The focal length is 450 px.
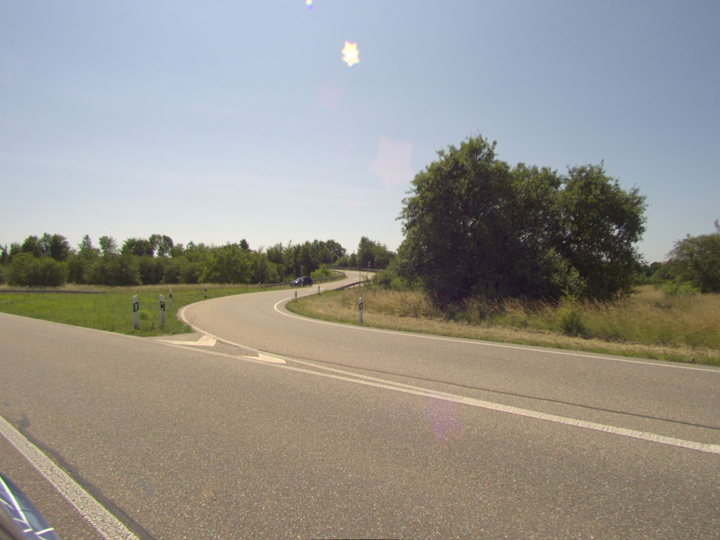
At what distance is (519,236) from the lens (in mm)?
22454

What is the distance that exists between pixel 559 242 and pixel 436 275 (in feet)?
20.7

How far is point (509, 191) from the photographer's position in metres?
21.9

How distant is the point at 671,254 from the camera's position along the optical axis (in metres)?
41.7

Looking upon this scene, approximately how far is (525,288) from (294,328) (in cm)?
1137

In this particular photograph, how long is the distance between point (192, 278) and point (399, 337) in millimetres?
72207

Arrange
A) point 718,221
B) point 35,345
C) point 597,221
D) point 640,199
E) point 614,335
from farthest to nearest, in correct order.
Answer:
point 640,199 → point 597,221 → point 718,221 → point 614,335 → point 35,345

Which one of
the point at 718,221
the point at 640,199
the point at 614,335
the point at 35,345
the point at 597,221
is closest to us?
the point at 35,345

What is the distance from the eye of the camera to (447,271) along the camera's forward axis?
21955mm

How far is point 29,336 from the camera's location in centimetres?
1219

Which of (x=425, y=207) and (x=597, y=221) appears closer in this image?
(x=597, y=221)

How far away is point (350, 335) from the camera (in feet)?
41.8

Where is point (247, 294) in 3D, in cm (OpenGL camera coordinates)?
(-1134, -244, -4546)

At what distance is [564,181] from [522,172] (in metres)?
5.28

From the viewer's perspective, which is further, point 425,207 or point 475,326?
point 425,207

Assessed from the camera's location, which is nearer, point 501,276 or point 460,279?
point 460,279

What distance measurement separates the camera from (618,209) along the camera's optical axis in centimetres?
2140

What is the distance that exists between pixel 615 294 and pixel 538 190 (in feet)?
20.8

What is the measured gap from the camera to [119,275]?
3073 inches

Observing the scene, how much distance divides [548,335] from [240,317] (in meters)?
13.1

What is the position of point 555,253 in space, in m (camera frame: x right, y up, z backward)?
(9.07, 0.76, -20.75)

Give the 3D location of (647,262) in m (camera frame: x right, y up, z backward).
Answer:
(13.92, 0.37, -21.56)

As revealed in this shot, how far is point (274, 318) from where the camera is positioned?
20.3 metres
